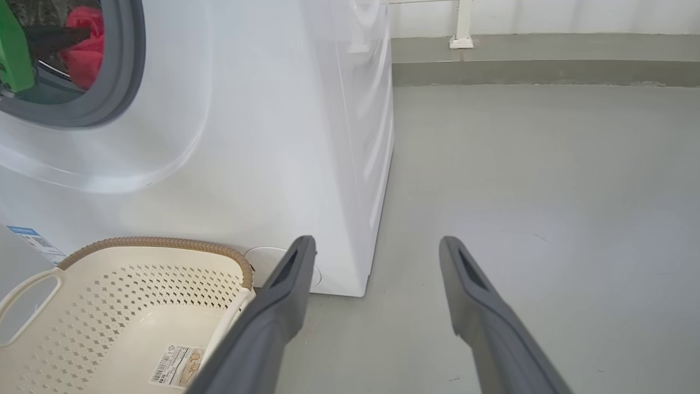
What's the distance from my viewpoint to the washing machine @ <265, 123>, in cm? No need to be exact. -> 28 cm
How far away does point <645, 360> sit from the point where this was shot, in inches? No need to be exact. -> 14 in
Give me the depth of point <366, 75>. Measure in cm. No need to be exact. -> 42 cm
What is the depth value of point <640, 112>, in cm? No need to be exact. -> 78 cm
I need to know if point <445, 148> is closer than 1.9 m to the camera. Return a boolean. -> true
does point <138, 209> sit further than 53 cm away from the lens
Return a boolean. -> false
